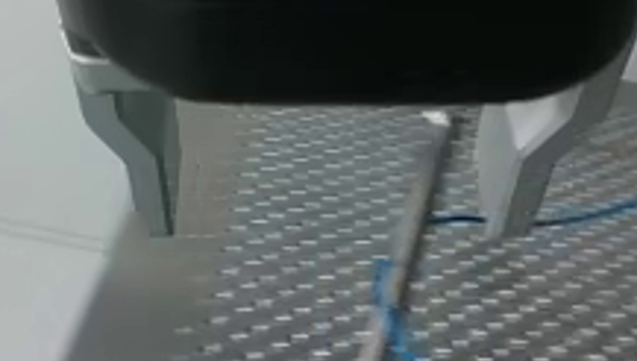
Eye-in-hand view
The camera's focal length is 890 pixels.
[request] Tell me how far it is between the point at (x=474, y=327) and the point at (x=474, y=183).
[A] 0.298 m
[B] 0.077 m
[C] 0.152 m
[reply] [C]
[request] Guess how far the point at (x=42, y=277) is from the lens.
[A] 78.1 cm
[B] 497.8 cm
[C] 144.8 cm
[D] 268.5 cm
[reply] [C]
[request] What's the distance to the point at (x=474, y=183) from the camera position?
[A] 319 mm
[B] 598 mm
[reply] [B]
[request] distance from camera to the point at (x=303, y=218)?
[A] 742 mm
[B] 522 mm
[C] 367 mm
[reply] [B]
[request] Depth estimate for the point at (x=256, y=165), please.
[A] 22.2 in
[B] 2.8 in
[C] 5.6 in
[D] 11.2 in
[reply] [A]
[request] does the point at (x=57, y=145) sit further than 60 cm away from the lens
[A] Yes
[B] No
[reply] [A]
